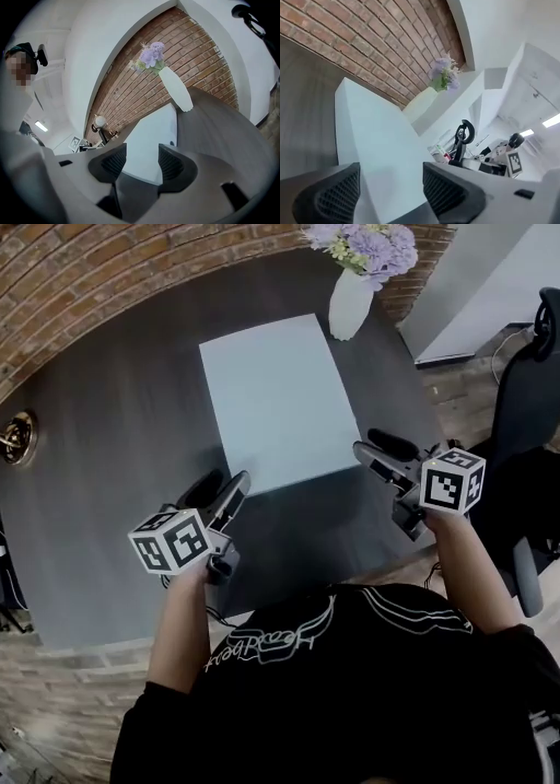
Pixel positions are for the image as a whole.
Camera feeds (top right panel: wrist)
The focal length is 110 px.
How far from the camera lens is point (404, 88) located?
818 millimetres

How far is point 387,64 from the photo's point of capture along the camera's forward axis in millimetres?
604

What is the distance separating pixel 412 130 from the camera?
37.1 cm

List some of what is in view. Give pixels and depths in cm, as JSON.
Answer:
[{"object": "folder", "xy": [376, 141], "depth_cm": 17.7}]

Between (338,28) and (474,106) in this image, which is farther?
(474,106)

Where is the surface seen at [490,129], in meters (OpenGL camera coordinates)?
(3.272, -0.808, -5.057)

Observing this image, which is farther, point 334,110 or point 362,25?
point 362,25

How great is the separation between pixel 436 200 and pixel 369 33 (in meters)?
0.619

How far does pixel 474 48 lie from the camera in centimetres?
78.1

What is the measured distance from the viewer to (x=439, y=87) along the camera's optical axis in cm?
44.2

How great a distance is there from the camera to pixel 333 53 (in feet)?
1.251

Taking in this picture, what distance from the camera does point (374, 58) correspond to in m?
0.527

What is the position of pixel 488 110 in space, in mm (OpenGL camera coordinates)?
(1561, 34, -2486)

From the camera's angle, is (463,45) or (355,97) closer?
(355,97)

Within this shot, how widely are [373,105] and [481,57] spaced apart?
1.027 m

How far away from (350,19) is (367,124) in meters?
0.489

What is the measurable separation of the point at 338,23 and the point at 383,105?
42.0 centimetres

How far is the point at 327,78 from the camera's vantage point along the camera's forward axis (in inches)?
11.11
